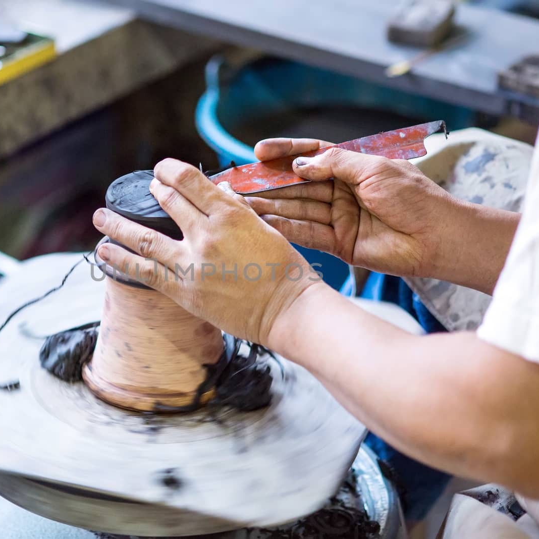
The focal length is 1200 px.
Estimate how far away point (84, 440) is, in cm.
89.0
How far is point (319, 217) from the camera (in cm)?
99.0
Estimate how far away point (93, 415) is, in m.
0.916
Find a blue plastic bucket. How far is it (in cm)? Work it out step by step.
Location: (290, 98)
Edges: (199, 102), (470, 124)
Size in the image = √((470 - 199)² + (124 - 102)²) = 272 px
Physical size ≈ 39.3 cm
Distance from the camera = focal length × physical size / size in the image = 1200 × 39.3 / 272 = 173.4 cm
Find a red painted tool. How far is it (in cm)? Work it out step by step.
Location: (364, 144)
Edges: (211, 180), (445, 130)
Size in the image = √((445 - 211)² + (180 - 130)²) = 239 px
Physical size ≈ 19.0 cm
Distance from the camera = focal length × physical size / size in the image = 1200 × 19.0 / 239 = 95.4 cm
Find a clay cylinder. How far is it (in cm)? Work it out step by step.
Location: (148, 326)
Edges: (132, 172), (156, 410)
Size in the image = √((156 - 132)² + (410 - 172)²) = 239 px
Physical size ≈ 18.3 cm
Distance from the camera = focal length × physical size / size in the image = 1200 × 18.3 / 239 = 91.9 cm
